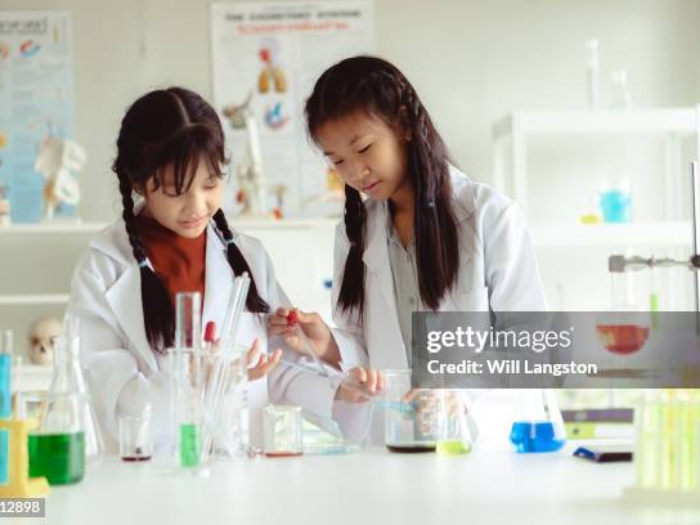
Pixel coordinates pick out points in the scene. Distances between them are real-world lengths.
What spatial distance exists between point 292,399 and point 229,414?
33cm

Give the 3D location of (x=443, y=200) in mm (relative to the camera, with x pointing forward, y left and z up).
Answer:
(2054, -176, 118)

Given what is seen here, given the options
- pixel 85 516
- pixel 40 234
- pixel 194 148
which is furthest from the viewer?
pixel 40 234

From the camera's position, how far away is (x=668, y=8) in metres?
4.27

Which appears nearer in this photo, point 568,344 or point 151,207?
point 151,207

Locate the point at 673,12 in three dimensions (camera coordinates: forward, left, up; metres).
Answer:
(4.26, -1.27, 0.98)

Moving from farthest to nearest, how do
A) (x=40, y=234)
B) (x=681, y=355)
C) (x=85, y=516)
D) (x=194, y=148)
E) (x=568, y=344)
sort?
(x=40, y=234) > (x=568, y=344) > (x=194, y=148) > (x=681, y=355) > (x=85, y=516)

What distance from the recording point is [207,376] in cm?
147

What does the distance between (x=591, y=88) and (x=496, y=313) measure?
2.11 metres

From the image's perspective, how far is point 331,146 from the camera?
79.4 inches

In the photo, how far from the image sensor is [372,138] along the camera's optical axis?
1.99 metres

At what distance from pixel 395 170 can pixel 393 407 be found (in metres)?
0.56

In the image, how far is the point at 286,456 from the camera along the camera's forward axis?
161 cm

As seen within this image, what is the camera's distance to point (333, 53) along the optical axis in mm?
4226

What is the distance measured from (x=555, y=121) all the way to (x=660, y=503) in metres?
2.80

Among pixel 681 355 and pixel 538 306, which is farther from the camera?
pixel 538 306

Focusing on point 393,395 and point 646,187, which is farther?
point 646,187

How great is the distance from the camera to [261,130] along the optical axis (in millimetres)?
4228

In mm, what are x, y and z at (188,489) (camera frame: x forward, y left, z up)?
(1301, 194, -272)

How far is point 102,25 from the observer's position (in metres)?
4.19

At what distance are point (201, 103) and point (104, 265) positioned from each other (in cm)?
33

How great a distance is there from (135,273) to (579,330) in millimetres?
2540

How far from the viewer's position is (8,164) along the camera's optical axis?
416cm
